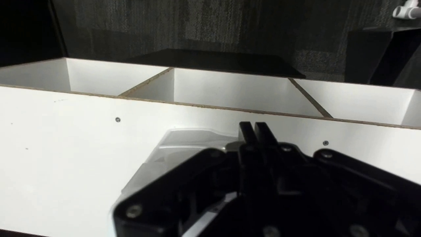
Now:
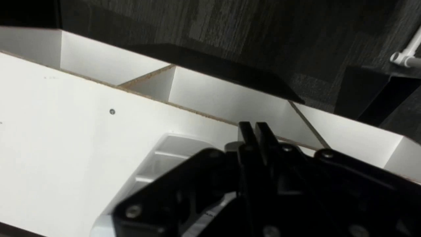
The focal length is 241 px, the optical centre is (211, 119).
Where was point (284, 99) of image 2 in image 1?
[284, 78]
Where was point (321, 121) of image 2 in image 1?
[324, 93]
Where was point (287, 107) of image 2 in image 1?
[289, 84]
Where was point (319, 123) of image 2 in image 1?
[322, 95]
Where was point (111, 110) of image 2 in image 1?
[116, 118]
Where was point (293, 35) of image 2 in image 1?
[287, 13]
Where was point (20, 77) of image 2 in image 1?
[34, 105]
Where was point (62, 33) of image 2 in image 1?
[67, 60]
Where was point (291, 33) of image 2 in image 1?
[284, 12]
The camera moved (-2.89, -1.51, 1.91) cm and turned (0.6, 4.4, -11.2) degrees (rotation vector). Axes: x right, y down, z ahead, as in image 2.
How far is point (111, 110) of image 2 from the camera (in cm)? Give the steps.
Same point in image 1: (116, 118)
Lens distortion: small
With the camera's turn undone = (116, 118) rotated by (-0.6, -4.4, 11.2) degrees = (96, 100)
Shift in x = 96 - 111 = -15 px
Pixels from centre = 96 - 211 = -115 px
Depth = (focal length × move right - pixels from centre × move ahead) / shift = (241 × (-2.89) - (-115) × 1.91) / (-15) = (-696.49 - (-219.65)) / (-15) = -476.84 / (-15) = 31.8 cm
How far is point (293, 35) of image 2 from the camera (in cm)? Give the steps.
Same point in image 1: (287, 13)
Lens distortion: small
With the camera's turn undone = (287, 13) rotated by (-0.6, -4.4, 11.2) degrees = (285, 33)
Shift in x = 285 - 293 = -8 px, too small to triangulate
Depth ≈ 99.4 cm
